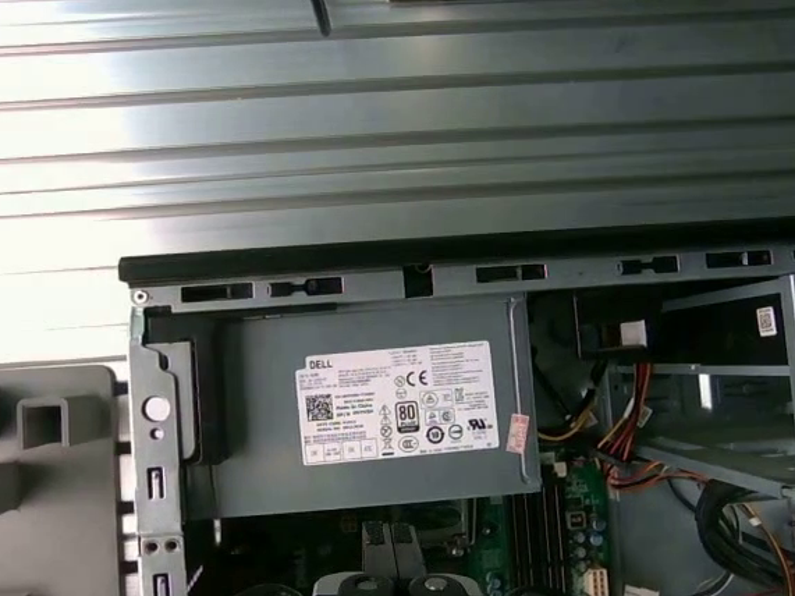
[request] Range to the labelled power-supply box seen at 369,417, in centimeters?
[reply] ~21.6 cm.
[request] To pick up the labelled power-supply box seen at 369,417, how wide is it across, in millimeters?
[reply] ~78 mm.
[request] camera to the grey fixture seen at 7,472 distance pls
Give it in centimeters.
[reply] ~34.9 cm.
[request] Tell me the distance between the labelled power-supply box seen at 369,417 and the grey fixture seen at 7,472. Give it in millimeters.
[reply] ~270 mm.
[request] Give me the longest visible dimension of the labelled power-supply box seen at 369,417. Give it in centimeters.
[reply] ~11.9 cm.
